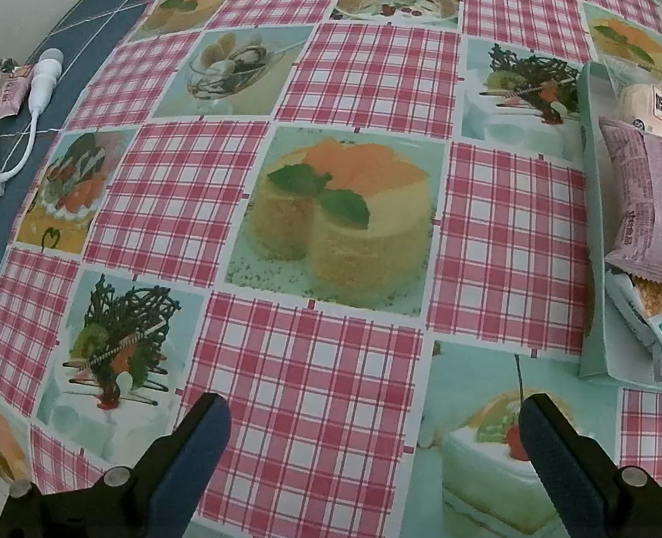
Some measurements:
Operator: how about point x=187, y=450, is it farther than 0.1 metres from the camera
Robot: Nope
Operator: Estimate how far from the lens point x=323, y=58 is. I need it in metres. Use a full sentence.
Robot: The estimated depth of point x=323, y=58 from the camera is 0.271 metres.
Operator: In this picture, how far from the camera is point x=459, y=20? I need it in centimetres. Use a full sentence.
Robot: The depth of point x=459, y=20 is 26.9 centimetres.
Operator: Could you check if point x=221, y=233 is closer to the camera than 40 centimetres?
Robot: Yep
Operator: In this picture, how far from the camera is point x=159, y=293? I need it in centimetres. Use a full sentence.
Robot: The distance between the lens and point x=159, y=293 is 22.2 centimetres.
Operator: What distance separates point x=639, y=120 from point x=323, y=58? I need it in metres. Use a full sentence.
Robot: The distance from point x=639, y=120 to point x=323, y=58 is 0.234 metres.
